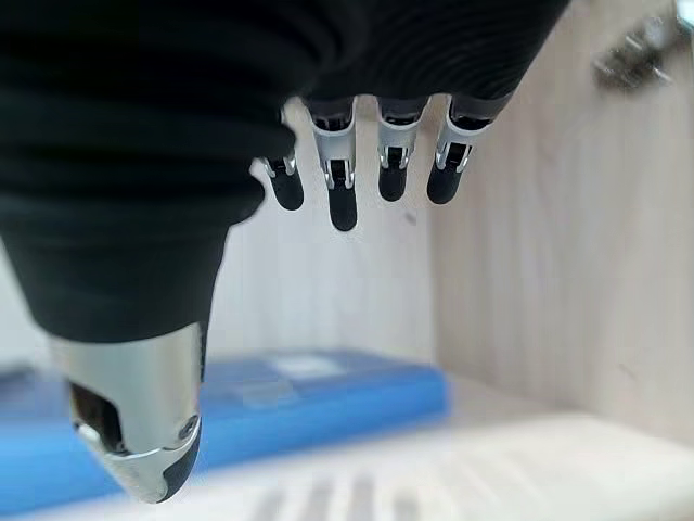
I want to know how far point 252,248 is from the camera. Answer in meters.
~0.430 m
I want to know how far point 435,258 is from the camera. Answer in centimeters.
~50.7 cm
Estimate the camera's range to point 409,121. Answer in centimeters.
~14.5 cm
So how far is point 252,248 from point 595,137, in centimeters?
~36.4 cm
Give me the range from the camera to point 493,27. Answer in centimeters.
~6.5 cm
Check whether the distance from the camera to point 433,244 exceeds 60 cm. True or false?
false
